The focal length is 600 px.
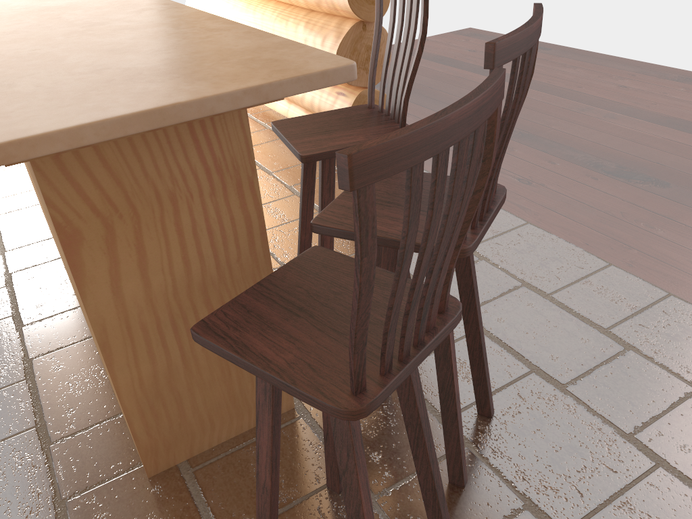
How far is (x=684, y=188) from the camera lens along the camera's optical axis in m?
3.39

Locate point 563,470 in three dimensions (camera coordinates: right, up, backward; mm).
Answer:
(676, -653, -1860)

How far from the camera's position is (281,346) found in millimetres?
1132

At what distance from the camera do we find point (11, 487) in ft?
6.40

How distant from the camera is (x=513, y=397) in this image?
2.13 meters

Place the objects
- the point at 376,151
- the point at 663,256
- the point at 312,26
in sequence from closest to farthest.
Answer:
1. the point at 376,151
2. the point at 663,256
3. the point at 312,26

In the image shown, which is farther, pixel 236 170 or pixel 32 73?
pixel 236 170

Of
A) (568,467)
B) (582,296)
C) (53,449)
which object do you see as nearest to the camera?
(568,467)

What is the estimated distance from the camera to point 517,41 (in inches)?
45.9

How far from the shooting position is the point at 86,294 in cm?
157

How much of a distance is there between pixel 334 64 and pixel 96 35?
2.96 feet

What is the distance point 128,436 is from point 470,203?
1.61 metres

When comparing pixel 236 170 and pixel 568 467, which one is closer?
pixel 236 170

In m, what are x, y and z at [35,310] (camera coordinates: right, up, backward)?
(-1.46, -0.24, -2.81)

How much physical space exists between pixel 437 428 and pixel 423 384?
0.22 metres

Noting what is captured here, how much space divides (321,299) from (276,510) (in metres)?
0.63

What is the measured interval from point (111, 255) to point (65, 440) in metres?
0.93

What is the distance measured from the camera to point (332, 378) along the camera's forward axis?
1.05 metres

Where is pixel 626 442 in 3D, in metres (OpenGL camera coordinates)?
(0.90, -0.59, -1.93)

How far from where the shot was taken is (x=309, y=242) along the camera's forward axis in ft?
8.08

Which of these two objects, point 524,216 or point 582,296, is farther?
point 524,216

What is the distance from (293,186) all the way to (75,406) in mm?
1954

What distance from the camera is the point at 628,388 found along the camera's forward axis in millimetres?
2132
